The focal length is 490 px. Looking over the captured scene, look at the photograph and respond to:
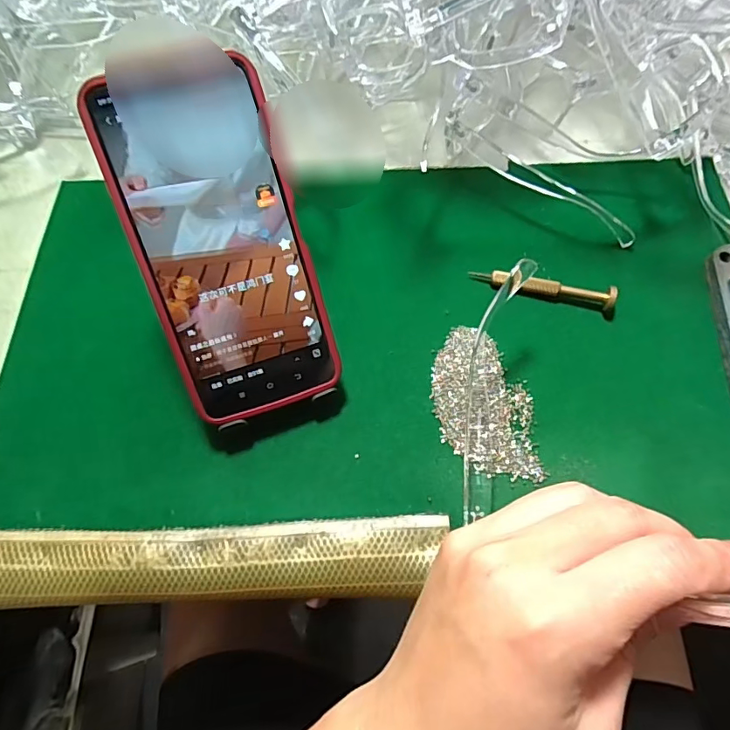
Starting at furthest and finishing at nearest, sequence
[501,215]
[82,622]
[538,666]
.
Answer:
[82,622] > [501,215] > [538,666]

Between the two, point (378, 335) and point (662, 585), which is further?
point (378, 335)

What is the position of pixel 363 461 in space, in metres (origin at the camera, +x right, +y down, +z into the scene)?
(-0.001, 0.054, 0.274)

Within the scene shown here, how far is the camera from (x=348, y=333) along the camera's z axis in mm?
310

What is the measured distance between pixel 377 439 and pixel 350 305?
9.1 cm

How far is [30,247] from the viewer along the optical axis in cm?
34.6

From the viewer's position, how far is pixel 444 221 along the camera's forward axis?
34.3cm

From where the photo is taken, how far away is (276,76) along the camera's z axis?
1.189 ft

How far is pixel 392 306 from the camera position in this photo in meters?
0.318

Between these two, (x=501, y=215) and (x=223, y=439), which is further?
(x=501, y=215)

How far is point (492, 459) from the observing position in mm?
270

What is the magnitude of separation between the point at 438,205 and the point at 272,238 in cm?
14.9

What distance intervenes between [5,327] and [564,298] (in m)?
0.358

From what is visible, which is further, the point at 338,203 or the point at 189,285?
the point at 338,203

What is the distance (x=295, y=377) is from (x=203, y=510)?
0.286ft

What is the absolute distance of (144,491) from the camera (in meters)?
0.269

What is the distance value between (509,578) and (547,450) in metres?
0.142

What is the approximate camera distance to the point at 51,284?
329 mm

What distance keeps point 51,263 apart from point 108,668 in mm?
688

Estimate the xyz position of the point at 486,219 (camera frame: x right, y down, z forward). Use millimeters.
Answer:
(84, -100, 340)

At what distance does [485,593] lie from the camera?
14.6 centimetres

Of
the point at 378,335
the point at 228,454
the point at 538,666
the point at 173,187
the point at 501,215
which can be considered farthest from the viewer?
the point at 501,215

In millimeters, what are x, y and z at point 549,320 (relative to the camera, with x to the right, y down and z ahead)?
(116, -28, 308)
